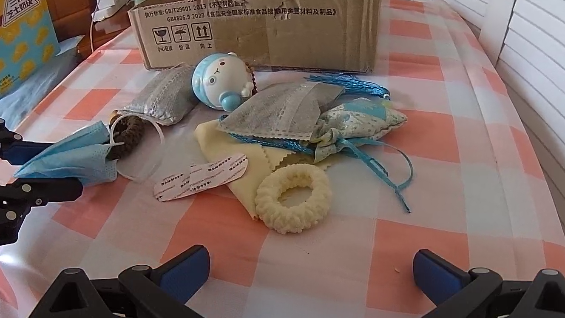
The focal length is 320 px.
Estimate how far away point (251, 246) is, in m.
0.163
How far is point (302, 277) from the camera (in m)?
0.151
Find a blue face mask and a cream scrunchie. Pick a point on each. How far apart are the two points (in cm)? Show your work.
Blue face mask: pixel (78, 156), depth ~ 16.7 cm
Cream scrunchie: pixel (302, 216), depth ~ 16.6 cm
Gap in the image plane ~ 15.2 cm
Depth gap = 16.7 - 16.6 = 0.1 cm
Distance = sqrt(gap in the image plane**2 + depth gap**2) = sqrt(15.2**2 + 0.1**2) = 15.2 cm
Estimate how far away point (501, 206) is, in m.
0.178
